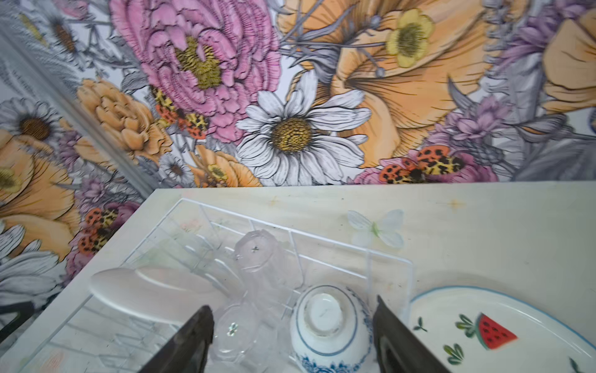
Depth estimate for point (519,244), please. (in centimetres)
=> About 30.8cm.
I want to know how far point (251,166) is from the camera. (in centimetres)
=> About 57.9cm.
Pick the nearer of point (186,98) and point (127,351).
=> Point (127,351).
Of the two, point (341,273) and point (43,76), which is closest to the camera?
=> Point (341,273).
